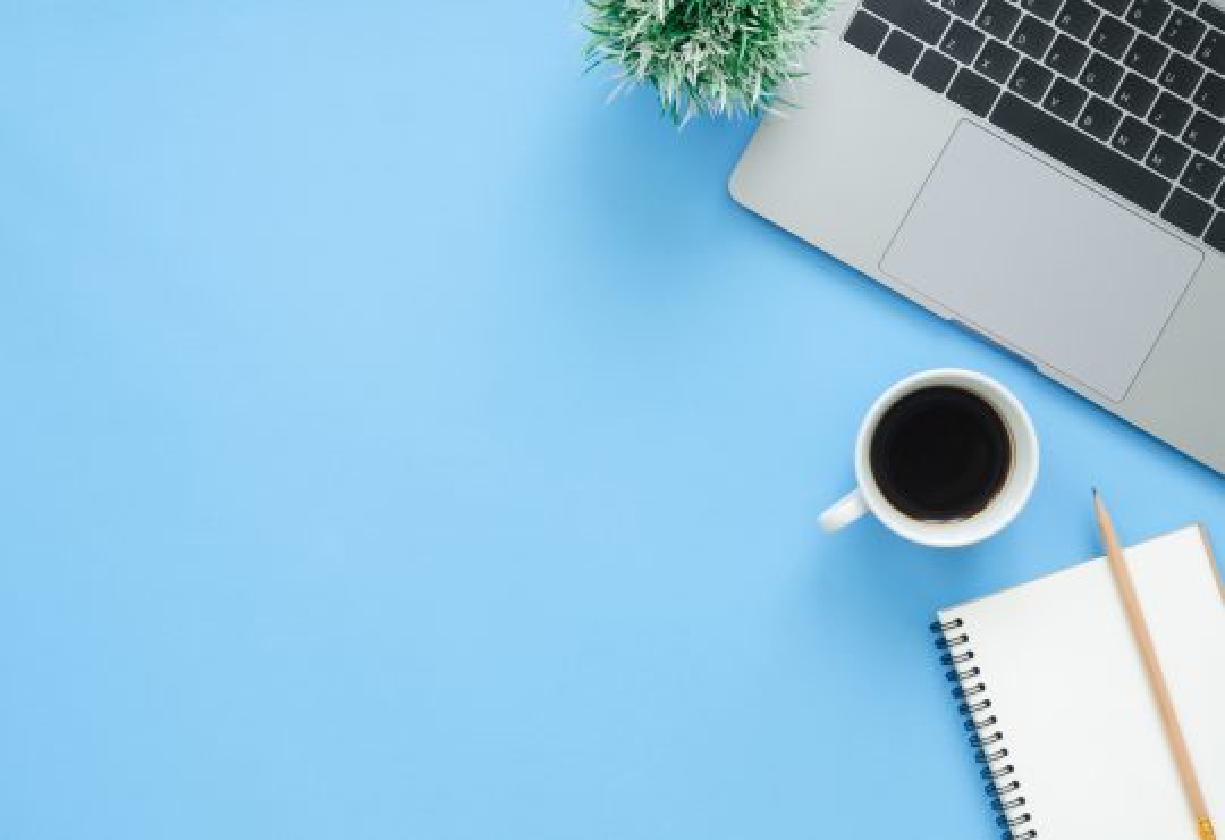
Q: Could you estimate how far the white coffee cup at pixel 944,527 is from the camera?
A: approx. 37.6 inches
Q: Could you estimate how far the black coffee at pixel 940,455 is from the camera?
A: approx. 38.2 inches
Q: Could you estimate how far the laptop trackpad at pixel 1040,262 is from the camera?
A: approx. 38.9 inches
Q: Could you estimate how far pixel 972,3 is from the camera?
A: approx. 38.4 inches
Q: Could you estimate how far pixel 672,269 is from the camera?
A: approx. 40.5 inches
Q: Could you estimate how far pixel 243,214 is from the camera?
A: approx. 41.1 inches
